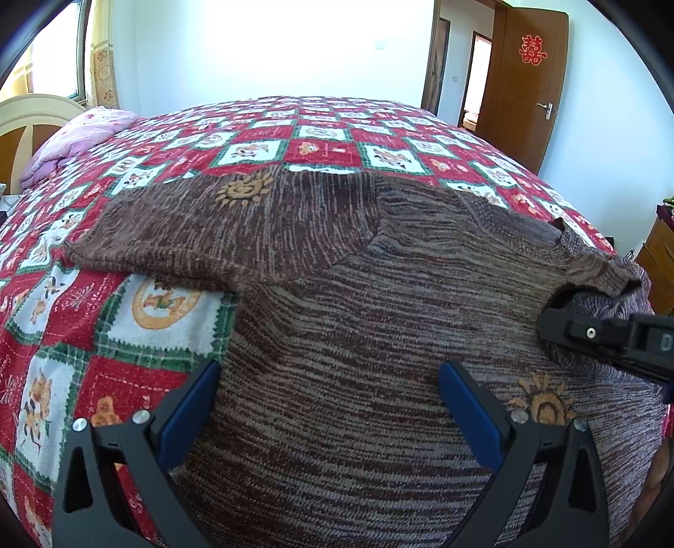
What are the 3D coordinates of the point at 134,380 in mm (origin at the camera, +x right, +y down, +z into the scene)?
(-96, 46, 93)

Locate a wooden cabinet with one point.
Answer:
(661, 261)

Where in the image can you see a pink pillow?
(80, 135)

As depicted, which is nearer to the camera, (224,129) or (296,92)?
(224,129)

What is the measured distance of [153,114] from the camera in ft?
4.540

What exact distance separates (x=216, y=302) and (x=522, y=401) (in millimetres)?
170

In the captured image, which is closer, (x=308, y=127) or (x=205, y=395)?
(x=205, y=395)

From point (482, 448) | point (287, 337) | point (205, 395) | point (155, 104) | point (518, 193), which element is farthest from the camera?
point (155, 104)

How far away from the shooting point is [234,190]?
0.207 meters

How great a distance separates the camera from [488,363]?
0.362 feet

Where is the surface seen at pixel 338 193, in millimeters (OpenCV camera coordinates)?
(7, -78, 205)

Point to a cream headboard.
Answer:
[29,113]

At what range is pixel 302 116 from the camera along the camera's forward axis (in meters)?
0.499

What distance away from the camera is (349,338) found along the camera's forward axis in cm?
11.8

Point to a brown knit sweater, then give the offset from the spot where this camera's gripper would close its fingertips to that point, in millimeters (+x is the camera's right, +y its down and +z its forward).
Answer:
[358, 319], offset (14, -19, -5)

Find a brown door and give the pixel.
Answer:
(527, 81)

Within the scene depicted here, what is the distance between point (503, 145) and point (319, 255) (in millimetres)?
2594

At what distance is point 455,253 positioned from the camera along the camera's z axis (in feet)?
0.545

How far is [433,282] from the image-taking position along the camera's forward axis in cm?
14.7

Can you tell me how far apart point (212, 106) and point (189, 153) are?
2.680 ft

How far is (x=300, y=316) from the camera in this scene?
123 mm

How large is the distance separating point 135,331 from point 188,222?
0.323ft
